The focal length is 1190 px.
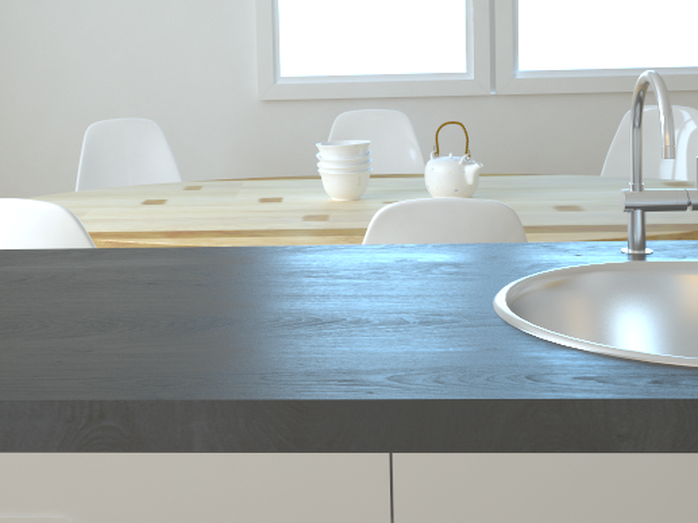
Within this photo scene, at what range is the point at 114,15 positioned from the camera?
475 centimetres

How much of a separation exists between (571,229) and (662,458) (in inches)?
76.0

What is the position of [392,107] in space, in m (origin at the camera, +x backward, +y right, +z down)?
(-4.84, 0.18, -0.62)

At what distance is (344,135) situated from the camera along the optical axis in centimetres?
418

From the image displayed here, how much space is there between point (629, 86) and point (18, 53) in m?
2.47

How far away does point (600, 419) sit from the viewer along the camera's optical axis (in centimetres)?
92

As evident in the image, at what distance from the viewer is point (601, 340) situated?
1.35 m

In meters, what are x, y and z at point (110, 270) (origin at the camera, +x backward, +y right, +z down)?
(-1.37, -0.27, 0.01)

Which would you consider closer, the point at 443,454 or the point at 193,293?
the point at 443,454

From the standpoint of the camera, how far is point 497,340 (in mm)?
1071

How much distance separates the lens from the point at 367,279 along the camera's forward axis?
4.30 ft

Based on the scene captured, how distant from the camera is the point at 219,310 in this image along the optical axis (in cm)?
118

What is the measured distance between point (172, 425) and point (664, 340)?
25.6 inches

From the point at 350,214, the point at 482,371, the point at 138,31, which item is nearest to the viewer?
the point at 482,371

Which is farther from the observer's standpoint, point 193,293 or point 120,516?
point 193,293

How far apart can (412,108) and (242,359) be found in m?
3.91

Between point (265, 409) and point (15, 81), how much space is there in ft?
13.7

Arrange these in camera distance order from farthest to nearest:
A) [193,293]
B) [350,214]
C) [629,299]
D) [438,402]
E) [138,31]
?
1. [138,31]
2. [350,214]
3. [629,299]
4. [193,293]
5. [438,402]

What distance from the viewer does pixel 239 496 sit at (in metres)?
0.93

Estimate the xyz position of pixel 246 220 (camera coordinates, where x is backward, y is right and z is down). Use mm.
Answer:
(-3005, -257, -103)

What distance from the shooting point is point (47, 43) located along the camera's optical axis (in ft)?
15.6

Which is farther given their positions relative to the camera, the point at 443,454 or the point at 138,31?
the point at 138,31

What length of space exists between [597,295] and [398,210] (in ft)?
2.84
